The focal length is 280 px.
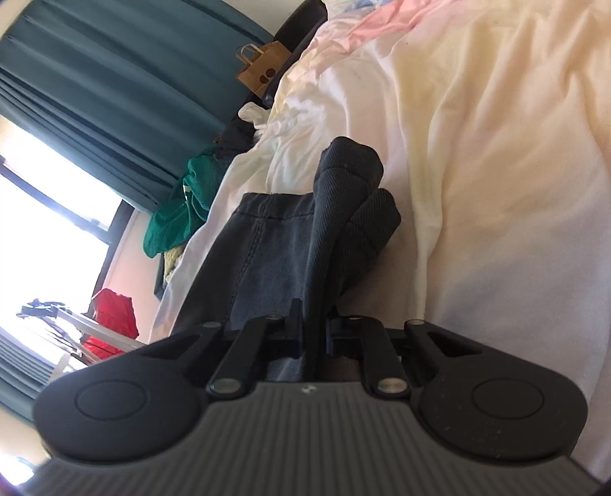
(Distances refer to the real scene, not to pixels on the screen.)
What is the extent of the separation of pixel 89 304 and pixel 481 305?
1.993 meters

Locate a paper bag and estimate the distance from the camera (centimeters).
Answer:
(260, 69), 124.4 centimeters

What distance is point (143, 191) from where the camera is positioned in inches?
50.28

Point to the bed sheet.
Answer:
[497, 191]

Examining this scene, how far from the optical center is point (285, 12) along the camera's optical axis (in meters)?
1.262

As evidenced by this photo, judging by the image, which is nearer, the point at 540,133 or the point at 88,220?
the point at 540,133

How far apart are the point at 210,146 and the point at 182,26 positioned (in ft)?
3.000

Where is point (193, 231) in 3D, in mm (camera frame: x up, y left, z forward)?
(22, 521, 1188)

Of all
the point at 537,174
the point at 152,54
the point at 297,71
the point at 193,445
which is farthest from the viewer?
the point at 152,54

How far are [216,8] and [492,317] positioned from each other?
2.010 m

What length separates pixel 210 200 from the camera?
1083mm

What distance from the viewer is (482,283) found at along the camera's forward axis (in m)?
0.112

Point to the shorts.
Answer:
(344, 198)

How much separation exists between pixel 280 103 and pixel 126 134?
1.151 meters

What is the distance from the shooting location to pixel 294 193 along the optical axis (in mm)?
288

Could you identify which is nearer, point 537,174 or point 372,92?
point 537,174

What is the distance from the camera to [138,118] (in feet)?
3.983

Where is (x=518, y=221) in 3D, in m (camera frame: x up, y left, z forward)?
(0.007, -0.097, 0.108)

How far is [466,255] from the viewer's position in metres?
0.125

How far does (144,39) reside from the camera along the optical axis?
3.724ft
